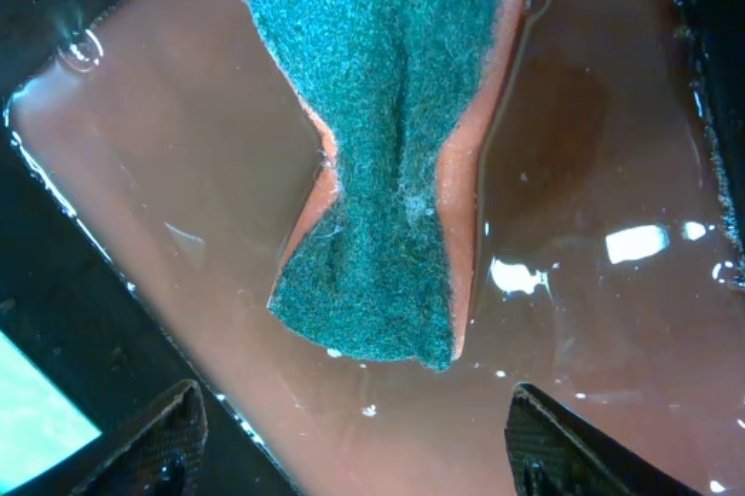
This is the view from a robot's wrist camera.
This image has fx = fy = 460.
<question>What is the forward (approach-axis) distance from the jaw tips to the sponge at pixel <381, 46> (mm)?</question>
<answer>13 mm</answer>
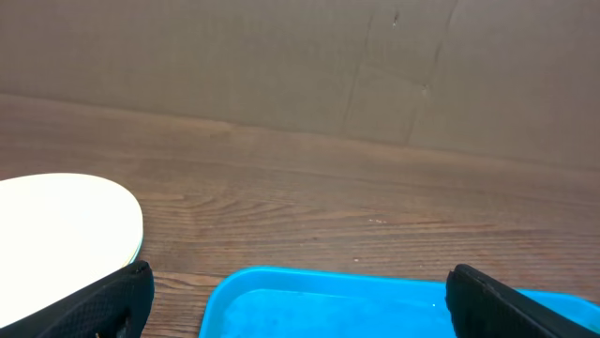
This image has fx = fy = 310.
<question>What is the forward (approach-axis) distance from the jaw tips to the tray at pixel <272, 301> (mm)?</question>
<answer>122 mm</answer>
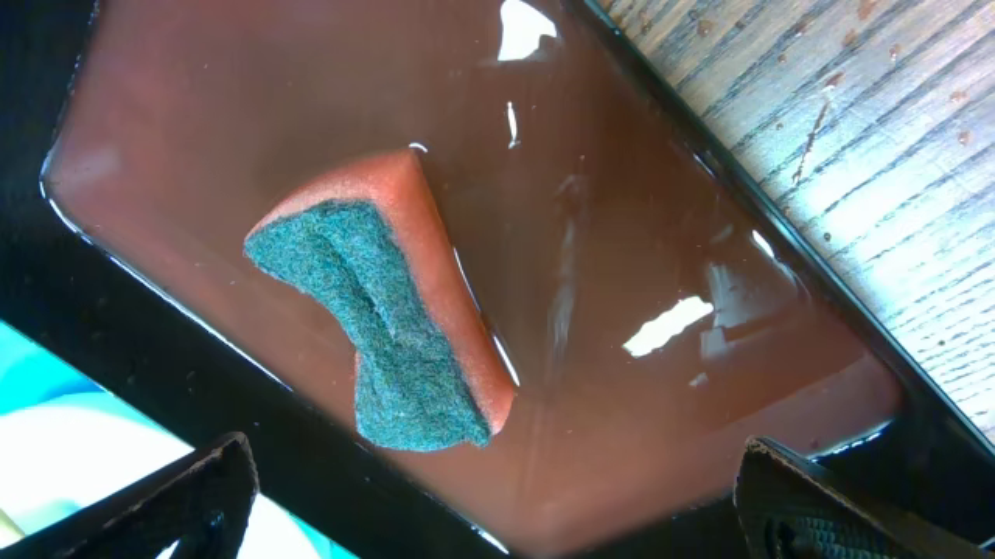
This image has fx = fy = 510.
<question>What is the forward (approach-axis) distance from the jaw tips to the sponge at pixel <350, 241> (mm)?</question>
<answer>51 mm</answer>
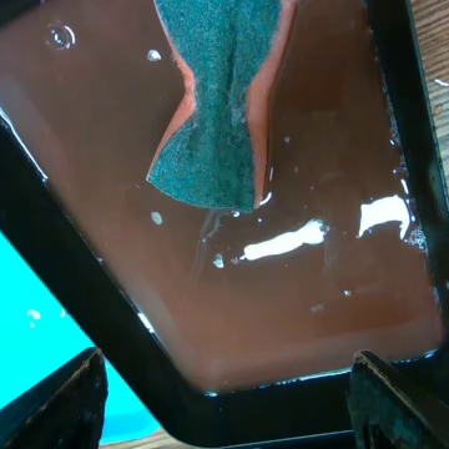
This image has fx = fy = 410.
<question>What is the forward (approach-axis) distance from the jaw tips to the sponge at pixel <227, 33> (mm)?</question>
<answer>83 mm</answer>
